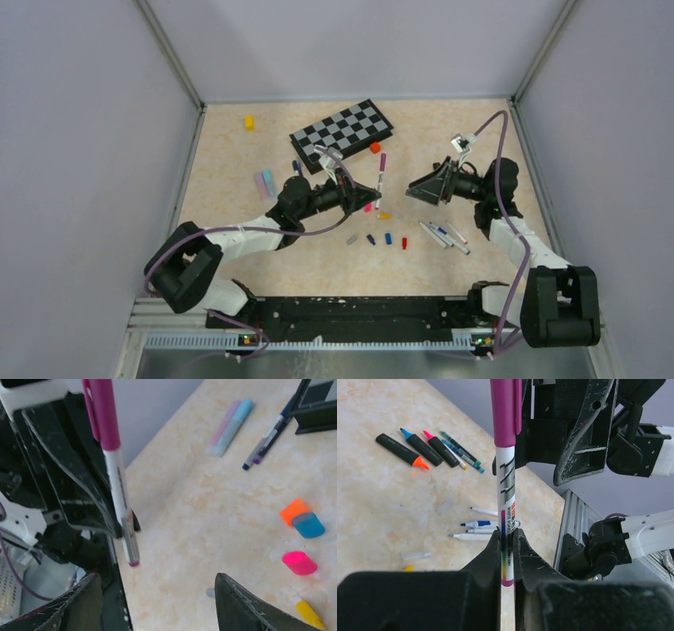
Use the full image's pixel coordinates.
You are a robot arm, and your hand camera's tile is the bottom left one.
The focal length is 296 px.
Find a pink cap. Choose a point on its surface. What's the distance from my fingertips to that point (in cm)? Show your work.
Where the fingertips would meet: pixel (159, 579), depth: about 14.9 cm
Pink cap: pixel (299, 562), depth: about 30.2 cm
Ahead = object depth - fingertip depth = 30.2 - 14.9 = 15.3 cm
Right of the fingertips: about 14.0 cm
Down from the fingertips: about 0.4 cm
Distance = sqrt(ahead^2 + right^2 + down^2) = sqrt(15.3^2 + 14.0^2 + 0.4^2) = 20.7 cm
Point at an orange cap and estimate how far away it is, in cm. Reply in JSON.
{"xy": [295, 511], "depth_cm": 35.2}
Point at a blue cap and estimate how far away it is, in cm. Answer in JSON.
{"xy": [308, 525], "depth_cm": 32.1}
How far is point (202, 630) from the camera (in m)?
0.381
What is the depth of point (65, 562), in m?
0.601
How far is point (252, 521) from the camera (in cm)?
41.1
